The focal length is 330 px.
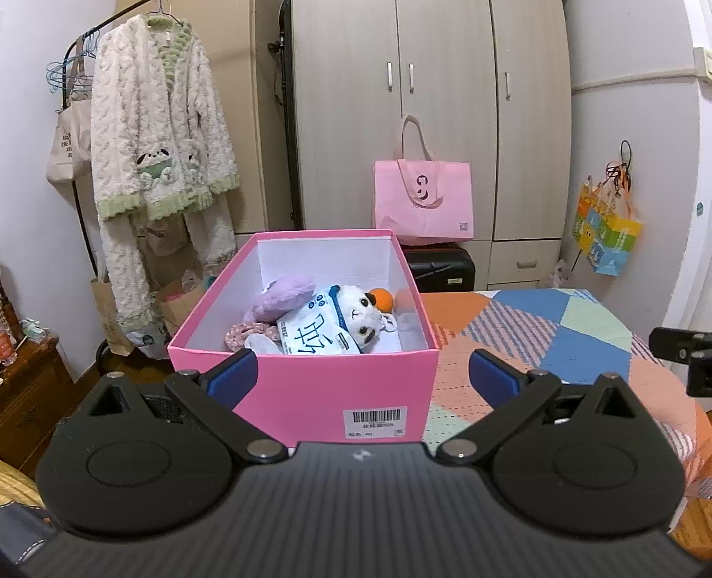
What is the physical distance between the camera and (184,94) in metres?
0.843

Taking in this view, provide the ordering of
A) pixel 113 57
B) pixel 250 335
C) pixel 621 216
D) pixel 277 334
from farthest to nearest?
pixel 621 216
pixel 113 57
pixel 277 334
pixel 250 335

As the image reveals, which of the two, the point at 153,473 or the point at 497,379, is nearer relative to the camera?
the point at 153,473

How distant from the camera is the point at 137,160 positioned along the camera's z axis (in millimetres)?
708

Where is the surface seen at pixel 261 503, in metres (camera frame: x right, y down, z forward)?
(-0.016, 0.038, 0.044)

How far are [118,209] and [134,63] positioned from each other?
412 mm

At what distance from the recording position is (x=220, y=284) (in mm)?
336

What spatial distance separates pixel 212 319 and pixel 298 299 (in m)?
0.095

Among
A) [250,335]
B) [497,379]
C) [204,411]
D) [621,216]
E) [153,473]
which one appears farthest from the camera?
[621,216]

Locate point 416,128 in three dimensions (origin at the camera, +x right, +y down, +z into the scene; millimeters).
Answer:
(196, -491, 1038)

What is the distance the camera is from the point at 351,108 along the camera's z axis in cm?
100.8

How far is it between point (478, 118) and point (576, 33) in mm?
652

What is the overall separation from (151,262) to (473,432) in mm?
1554

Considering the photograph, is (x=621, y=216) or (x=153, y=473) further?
(x=621, y=216)

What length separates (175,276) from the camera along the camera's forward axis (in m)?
1.303

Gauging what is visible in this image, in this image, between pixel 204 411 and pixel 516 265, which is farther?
pixel 516 265

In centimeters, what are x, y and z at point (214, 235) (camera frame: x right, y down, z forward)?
(-55.4, -14.6, 118.6)

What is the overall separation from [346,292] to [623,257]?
0.925m

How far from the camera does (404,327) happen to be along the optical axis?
37.3 cm

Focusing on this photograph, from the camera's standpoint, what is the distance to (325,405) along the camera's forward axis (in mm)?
237

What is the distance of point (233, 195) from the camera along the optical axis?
1221 mm

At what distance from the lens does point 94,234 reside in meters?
1.068

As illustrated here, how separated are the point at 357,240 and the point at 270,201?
2.928ft
